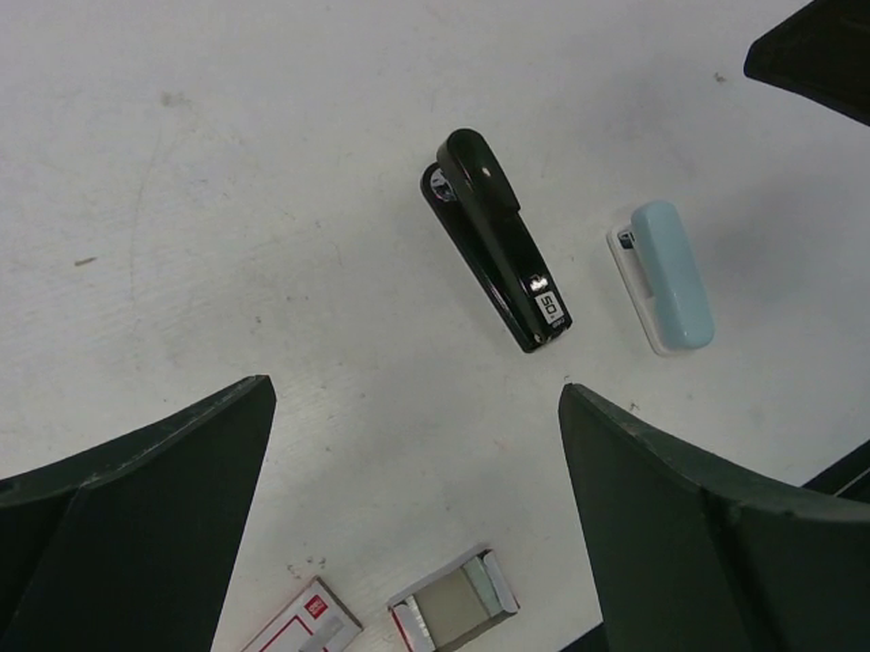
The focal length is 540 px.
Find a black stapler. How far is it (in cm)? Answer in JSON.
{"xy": [466, 189], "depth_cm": 33.5}
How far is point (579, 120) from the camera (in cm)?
42.9
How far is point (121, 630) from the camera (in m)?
0.081
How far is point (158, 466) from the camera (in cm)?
9.0
